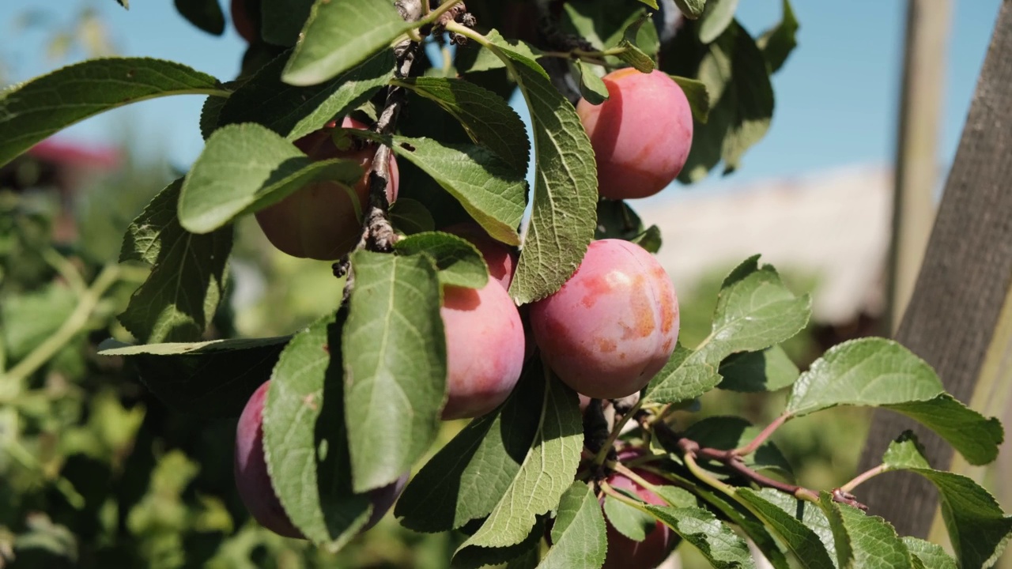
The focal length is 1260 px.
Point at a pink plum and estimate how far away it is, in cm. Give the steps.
Location: (609, 322)
Edges: (575, 389), (643, 249)
Apparent size = sqrt((643 - 575)**2 + (389 - 249)**2) = 156 px
True size ~ 4.5 cm
Depth = focal length * true size / apparent size = 1260 * 4.5 / 156 = 36.3 cm
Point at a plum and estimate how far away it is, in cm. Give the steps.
Location: (264, 486)
Edges: (236, 450), (373, 525)
Apparent size = sqrt((373 - 236)**2 + (525 - 450)**2) = 156 px
True size ~ 4.2 cm
Depth = focal length * true size / apparent size = 1260 * 4.2 / 156 = 33.9 cm
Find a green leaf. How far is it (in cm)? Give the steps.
Location: (552, 186)
Edges: (539, 65), (557, 288)
Apparent size = sqrt((557 - 539)**2 + (288 - 65)**2) = 224 px
True size ~ 6.4 cm
Depth = focal length * true size / apparent size = 1260 * 6.4 / 224 = 36.0 cm
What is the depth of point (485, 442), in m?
0.38
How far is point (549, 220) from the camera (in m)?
0.36
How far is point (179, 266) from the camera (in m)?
0.39
